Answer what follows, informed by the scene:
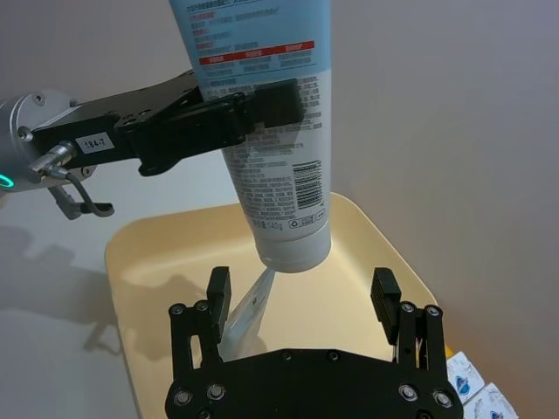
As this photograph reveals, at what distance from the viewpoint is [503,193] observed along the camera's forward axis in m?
0.34

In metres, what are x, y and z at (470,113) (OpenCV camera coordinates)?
(0.200, -0.102, 0.359)

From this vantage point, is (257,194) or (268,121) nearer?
(268,121)

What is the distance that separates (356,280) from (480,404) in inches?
8.82

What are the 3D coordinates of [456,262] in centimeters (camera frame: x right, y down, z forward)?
(20.4, 6.2, 39.7)

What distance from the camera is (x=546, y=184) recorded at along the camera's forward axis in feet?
1.02

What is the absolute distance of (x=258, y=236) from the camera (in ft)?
0.58

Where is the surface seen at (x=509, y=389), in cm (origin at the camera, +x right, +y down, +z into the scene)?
(24.8, 19.5, 36.8)

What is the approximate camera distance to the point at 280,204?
0.16 m

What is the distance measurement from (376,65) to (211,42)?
381 mm

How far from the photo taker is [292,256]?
0.18m

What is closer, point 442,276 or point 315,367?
point 315,367

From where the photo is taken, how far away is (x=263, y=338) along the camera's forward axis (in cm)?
40.7

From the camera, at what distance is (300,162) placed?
0.15m

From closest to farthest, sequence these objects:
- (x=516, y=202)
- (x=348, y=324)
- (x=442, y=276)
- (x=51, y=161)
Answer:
1. (x=51, y=161)
2. (x=516, y=202)
3. (x=442, y=276)
4. (x=348, y=324)

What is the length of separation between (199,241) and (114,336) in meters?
0.16

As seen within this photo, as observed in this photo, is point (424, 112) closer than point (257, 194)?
No

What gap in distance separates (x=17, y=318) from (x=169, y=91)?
0.955 feet

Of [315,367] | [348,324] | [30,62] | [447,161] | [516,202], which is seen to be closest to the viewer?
[315,367]

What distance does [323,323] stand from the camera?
445 millimetres

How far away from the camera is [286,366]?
0.11 metres

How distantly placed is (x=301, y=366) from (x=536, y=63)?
346 millimetres

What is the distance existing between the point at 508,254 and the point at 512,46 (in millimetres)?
202
